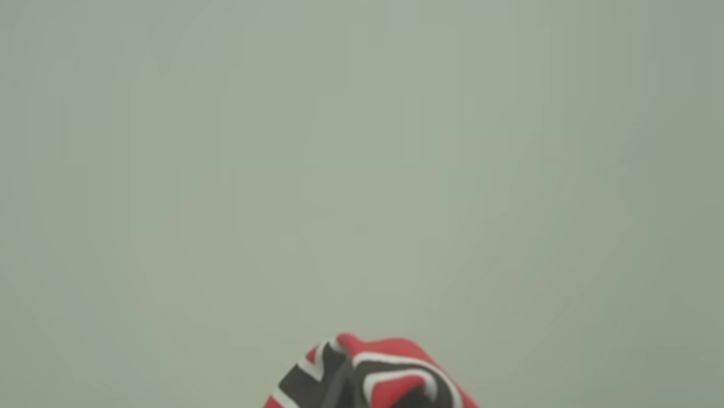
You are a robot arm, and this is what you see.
Prompt: What distance is the point at (392, 200) from the camera at?
Response: 77.5 cm

Prompt: Camera-to-point at (565, 160) range?
Response: 84.7 cm

Prompt: Tell me how far into the scene the point at (197, 346) sits, measured from the camera.
Response: 70.7 cm

Prompt: From where this photo was taken, how far away is the point at (143, 173)?
Response: 68.7 cm

Prompt: depth from camera for the point at (111, 156)
Response: 67.7 cm

Prompt: How far does the point at (197, 346) sit from the point at (565, 160)?
Response: 60.6 cm

